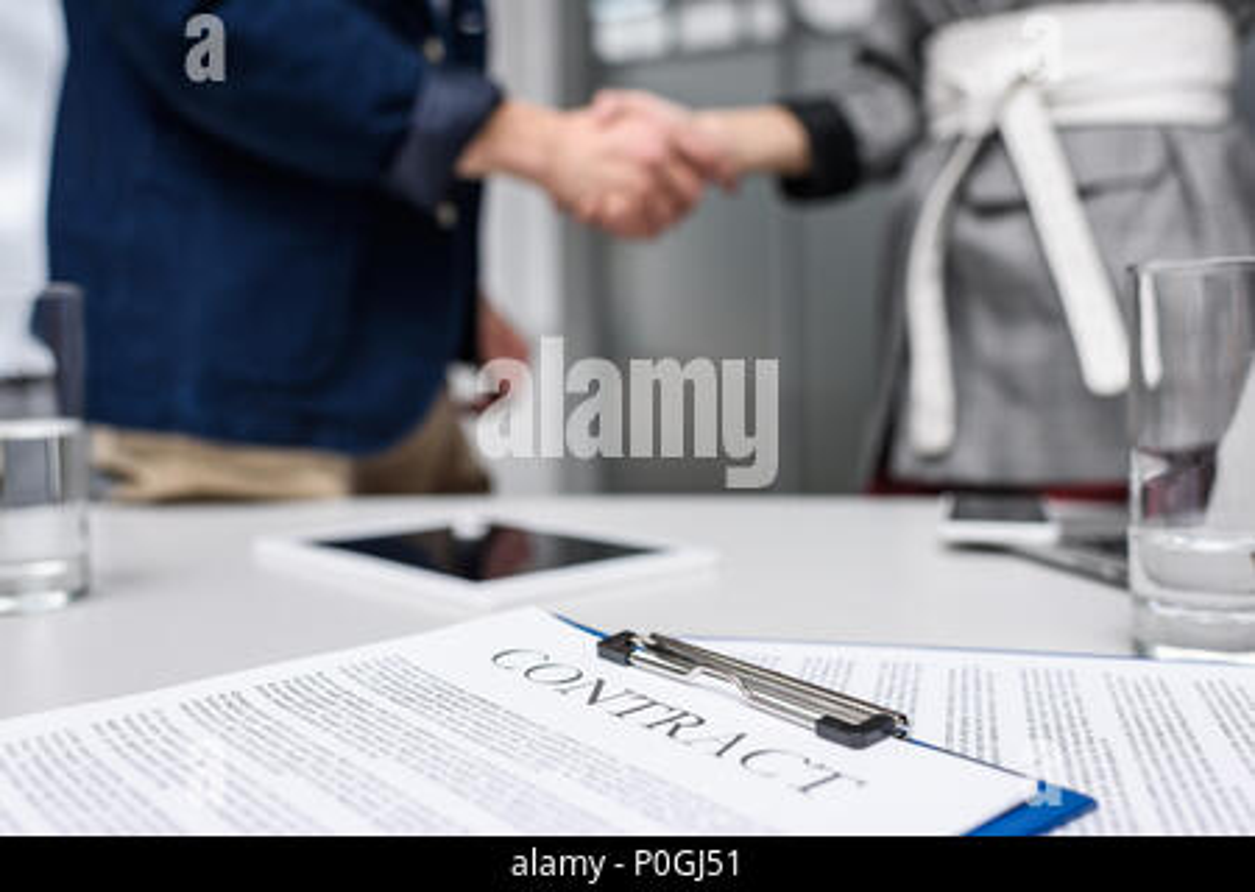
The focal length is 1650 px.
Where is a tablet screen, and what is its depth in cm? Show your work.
Location: (483, 550)
Edges: (322, 544), (653, 553)
Span in the image = sqrt((653 - 322)^2 + (553 - 544)^2) = 331 px
Real span ≈ 18.5 cm
Depth = focal length * real span / span in the image = 1650 * 18.5 / 331 = 92.2 cm
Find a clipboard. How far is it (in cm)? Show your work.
Location: (824, 717)
Edges: (561, 617), (1075, 818)
Span in the image = sqrt((1075 - 561)^2 + (818 - 617)^2) = 552 px
Real span ≈ 20.9 cm
Depth = focal length * real span / span in the image = 1650 * 20.9 / 552 = 62.5 cm
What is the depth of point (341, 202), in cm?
126.3
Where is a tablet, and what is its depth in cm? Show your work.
Location: (478, 561)
Edges: (255, 550), (712, 567)
Span in the image = sqrt((712 - 255)^2 + (567 - 550)^2) = 457 px
Real span ≈ 24.8 cm
Depth = focal length * real span / span in the image = 1650 * 24.8 / 457 = 89.5 cm
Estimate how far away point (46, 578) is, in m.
0.832
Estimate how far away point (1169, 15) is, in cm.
112.4
